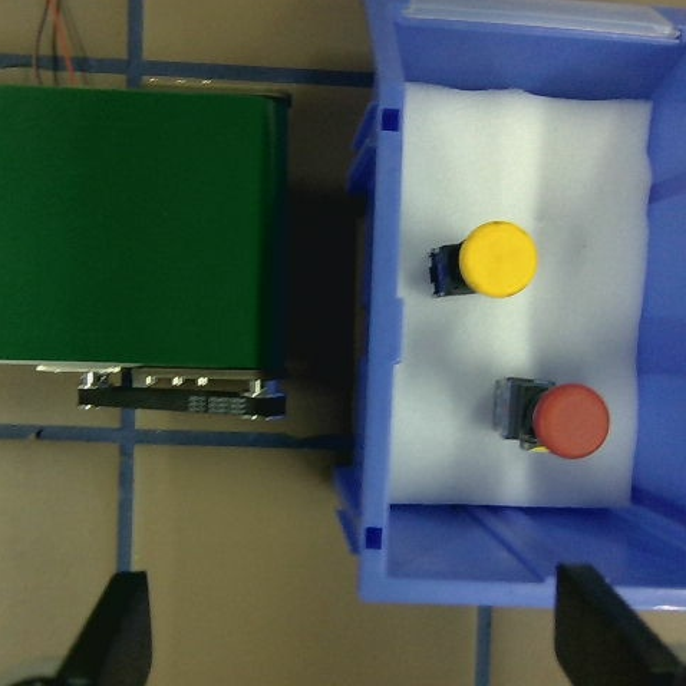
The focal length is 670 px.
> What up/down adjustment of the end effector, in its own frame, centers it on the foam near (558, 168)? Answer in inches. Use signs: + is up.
5.3
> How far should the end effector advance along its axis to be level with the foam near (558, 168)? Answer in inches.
10.5
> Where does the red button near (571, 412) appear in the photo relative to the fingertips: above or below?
Above.
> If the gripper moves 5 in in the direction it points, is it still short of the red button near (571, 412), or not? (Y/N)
Y.
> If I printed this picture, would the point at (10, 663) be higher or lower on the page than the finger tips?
Lower.
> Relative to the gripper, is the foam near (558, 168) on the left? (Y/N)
N.
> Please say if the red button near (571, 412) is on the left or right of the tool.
right
